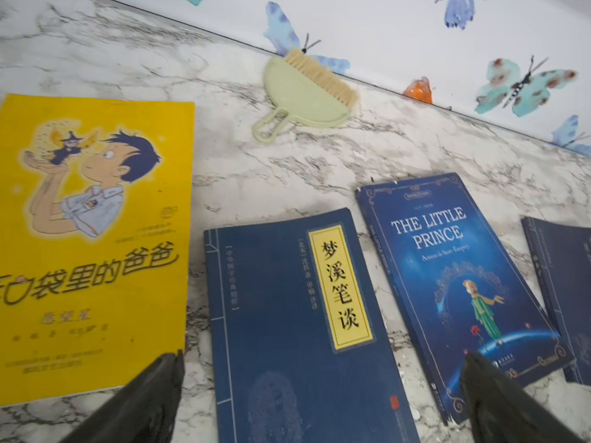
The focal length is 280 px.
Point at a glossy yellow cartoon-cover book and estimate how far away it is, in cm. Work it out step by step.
Location: (51, 251)
Opposite edges: (42, 398), (55, 97)
Apparent size = sqrt((55 - 42)^2 + (398 - 97)^2) = 301 px
Physical size ≈ 20.5 cm
Depth = focal length * physical size / apparent size = 280 * 20.5 / 301 = 19.1 cm
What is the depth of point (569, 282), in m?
0.336
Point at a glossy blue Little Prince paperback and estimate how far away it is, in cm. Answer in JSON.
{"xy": [458, 277], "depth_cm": 28.4}
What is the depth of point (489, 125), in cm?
49.6
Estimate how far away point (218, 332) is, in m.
0.198
